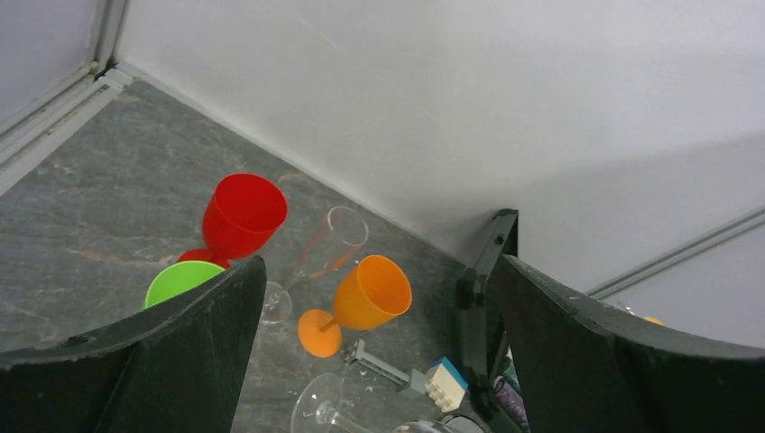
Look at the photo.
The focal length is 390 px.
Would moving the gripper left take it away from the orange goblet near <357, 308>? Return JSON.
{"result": false}

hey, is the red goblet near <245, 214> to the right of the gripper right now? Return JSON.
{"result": false}

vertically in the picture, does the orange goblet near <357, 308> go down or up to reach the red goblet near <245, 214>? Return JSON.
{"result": "up"}

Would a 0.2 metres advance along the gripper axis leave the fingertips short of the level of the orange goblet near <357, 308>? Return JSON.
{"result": false}

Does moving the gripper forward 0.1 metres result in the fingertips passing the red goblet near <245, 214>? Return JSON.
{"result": false}

